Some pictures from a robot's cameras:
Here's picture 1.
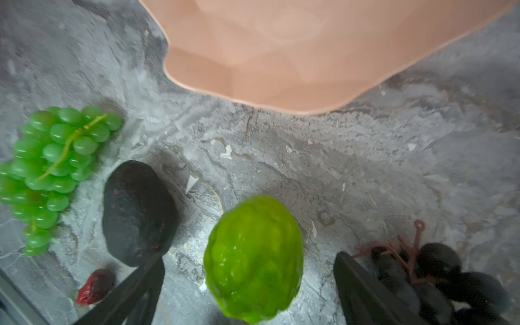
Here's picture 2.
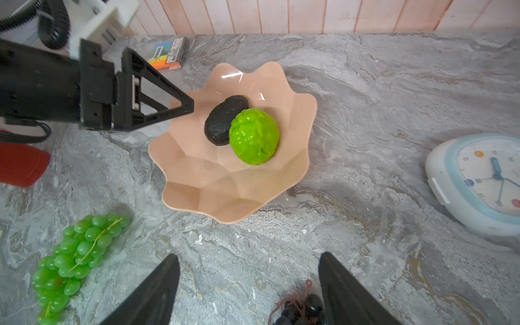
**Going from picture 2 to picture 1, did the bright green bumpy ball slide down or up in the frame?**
down

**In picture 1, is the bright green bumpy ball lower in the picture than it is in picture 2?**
yes

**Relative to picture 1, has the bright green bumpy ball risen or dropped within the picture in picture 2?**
risen

